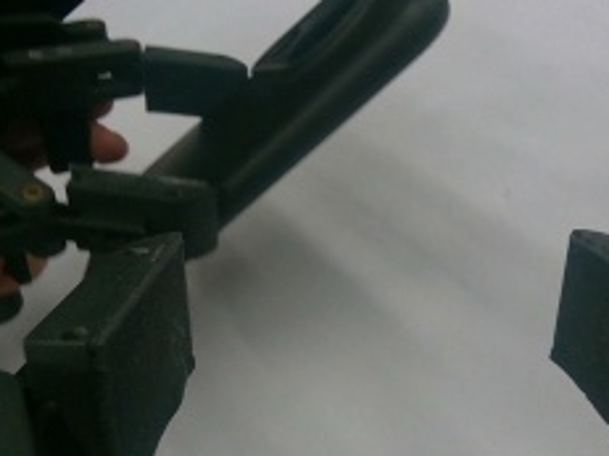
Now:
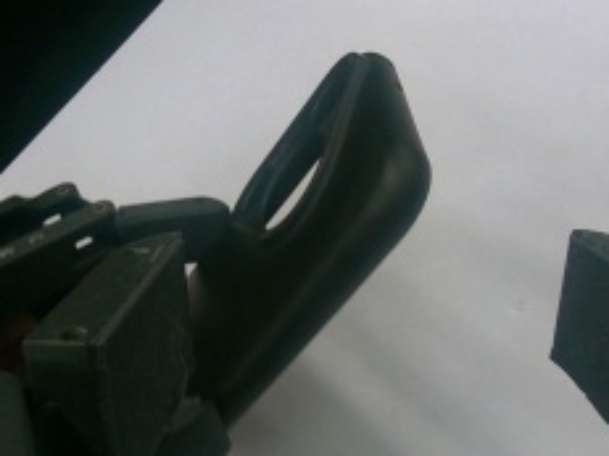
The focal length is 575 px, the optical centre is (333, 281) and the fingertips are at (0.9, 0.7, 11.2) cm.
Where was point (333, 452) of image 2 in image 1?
[308, 296]
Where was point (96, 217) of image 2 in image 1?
[122, 50]
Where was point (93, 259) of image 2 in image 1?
[106, 86]
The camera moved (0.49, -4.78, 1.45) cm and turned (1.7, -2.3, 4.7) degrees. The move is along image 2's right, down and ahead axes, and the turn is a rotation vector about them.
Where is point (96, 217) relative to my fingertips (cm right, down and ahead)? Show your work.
In image 1: (122, 50)
Lens distortion: small
Without the rotation = (122, 50) rotated by (-1.7, 2.3, -4.7) degrees = (133, 89)
Shift in y = 89 - 217 = -128 px
Pixels from centre = 89 - 281 = -192 px
Depth = (focal length × move down - pixels from centre × move ahead) / shift = (575 × (-4.78) - (-192) × 1.45) / (-128) = (-2748.5 - (-278.4)) / (-128) = -2470.1 / (-128) = 19.3 cm
Right of the camera = (x - centre x) × depth / focal length = (96 - 333) × 19.3 / 575 = -8.0 cm
Down from the camera = (y - centre y) × depth / focal length = (217 - 281) × 19.3 / 575 = -2.1 cm
From the fingertips = (right, down, depth) - fingertips = (-8.0, -2.1, 19.3) - (0.9, 0.7, 11.2) = (-8.9, -2.8, 8.1) cm
If I closed now, would that point be between the fingertips? no
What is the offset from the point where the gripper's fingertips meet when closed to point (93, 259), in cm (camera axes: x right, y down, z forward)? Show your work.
In image 1: (106, 86)
Lens distortion: small
Without the rotation = (106, 86) rotated by (-1.7, 2.3, -4.7) degrees = (120, 125)
Shift in y = 125 - 259 = -134 px
Pixels from centre = 125 - 281 = -156 px
Depth = (focal length × move down - pixels from centre × move ahead) / shift = (575 × (-4.78) - (-156) × 1.45) / (-134) = (-2748.5 - (-226.2)) / (-134) = -2522.3 / (-134) = 18.8 cm
Right of the camera = (x - centre x) × depth / focal length = (93 - 333) × 18.8 / 575 = -7.8 cm
Down from the camera = (y - centre y) × depth / focal length = (259 - 281) × 18.8 / 575 = -0.7 cm
From the fingertips = (right, down, depth) - fingertips = (-7.8, -0.7, 18.8) - (0.9, 0.7, 11.2) = (-8.7, -1.4, 7.6) cm
If I closed now, would that point be between the fingertips? no
